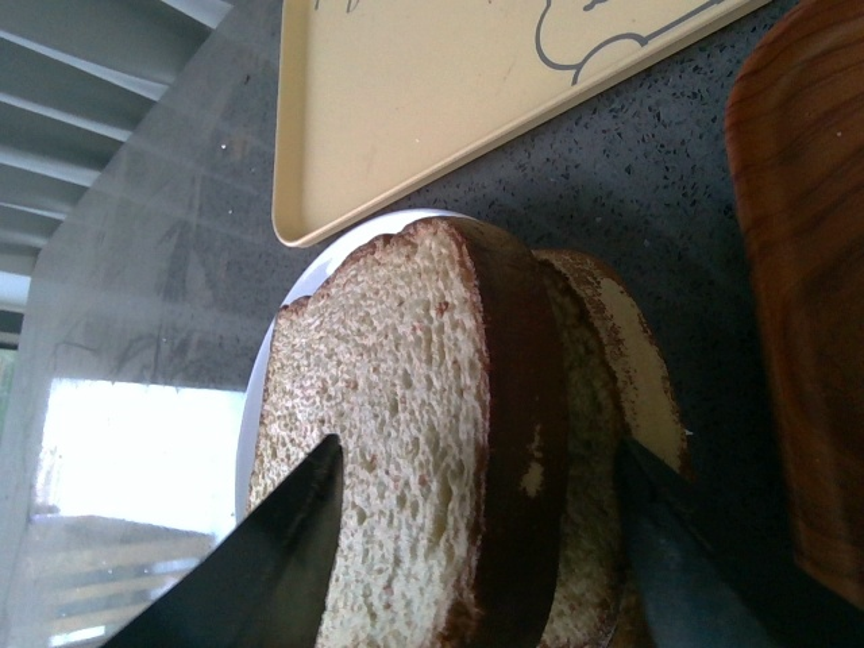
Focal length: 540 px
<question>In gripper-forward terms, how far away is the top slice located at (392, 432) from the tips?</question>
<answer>1.4 centimetres</answer>
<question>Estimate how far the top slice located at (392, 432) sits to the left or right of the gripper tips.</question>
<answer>left by 1.7 centimetres</answer>
